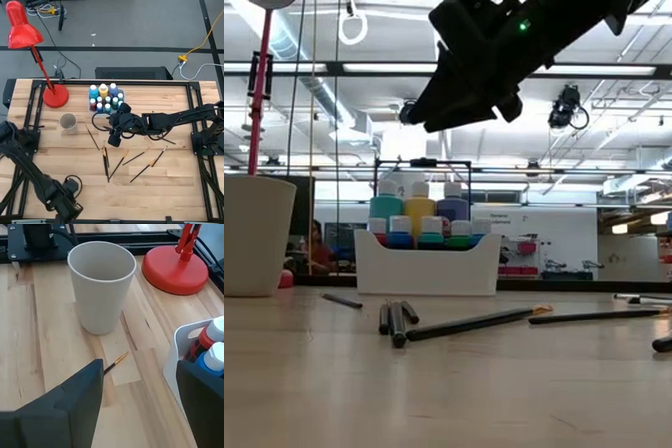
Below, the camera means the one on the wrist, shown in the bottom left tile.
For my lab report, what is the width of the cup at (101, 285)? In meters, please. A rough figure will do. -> 0.08 m
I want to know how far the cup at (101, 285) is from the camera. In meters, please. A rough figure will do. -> 0.24 m
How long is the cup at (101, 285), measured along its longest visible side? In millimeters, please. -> 127 mm
